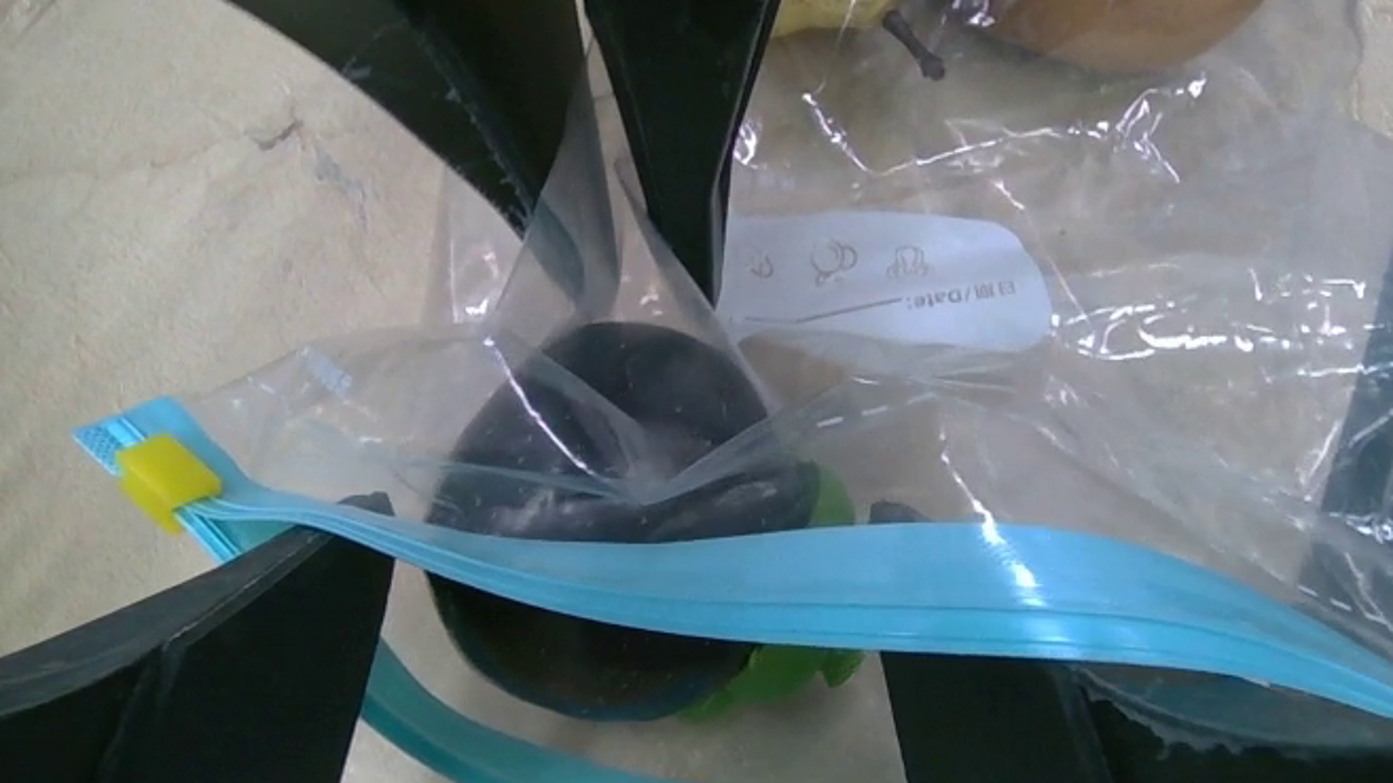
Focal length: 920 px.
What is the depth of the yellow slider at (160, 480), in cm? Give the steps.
Actual size ≈ 1.0 cm
Endpoints: (138, 505), (189, 451)
Apparent size = sqrt((189 - 138)^2 + (505 - 451)^2) = 74 px
Distance from the camera = focal length * actual size / apparent size = 920 * 1.0 / 74 = 12.4 cm
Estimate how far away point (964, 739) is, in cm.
10.5
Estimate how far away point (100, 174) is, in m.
0.245
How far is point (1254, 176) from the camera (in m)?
0.200
